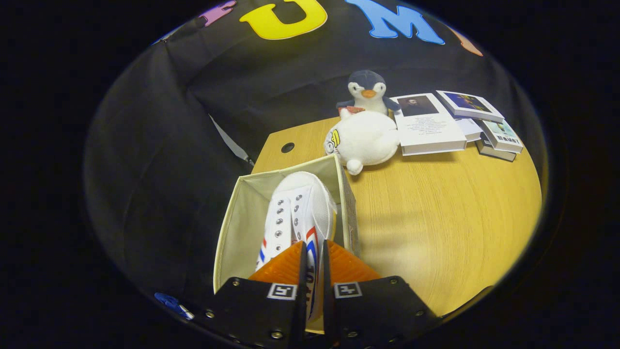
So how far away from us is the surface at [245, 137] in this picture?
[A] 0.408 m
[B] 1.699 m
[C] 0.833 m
C
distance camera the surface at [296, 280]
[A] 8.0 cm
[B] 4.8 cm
A
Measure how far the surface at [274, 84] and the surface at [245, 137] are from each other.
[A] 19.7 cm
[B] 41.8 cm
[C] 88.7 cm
B
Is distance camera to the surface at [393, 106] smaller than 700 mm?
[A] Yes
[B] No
A
